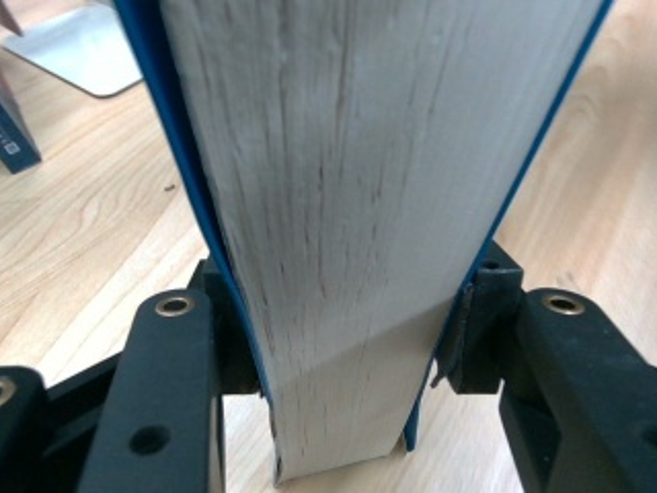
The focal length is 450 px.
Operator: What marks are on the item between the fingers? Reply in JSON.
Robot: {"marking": "thin dark streaks running lengthwise"}
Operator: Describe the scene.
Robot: A thick book with a blue cover stands upright between two black gripper fingers, its pale page edges facing the camera. Below it is a light wood-grain surface. A flat silver-grey object and part of a dark blue object are at the upper left.
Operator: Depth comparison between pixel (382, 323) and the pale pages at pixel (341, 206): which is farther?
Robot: Looks like pixel (382, 323).
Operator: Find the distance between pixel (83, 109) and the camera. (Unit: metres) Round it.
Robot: I'd say 0.25 meters.
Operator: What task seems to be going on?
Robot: The gripper seems to be grasping or handling a book.
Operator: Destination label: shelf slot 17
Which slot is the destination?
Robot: Shelf slot 17
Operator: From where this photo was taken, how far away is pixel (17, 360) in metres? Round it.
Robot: It's about 0.15 meters away.
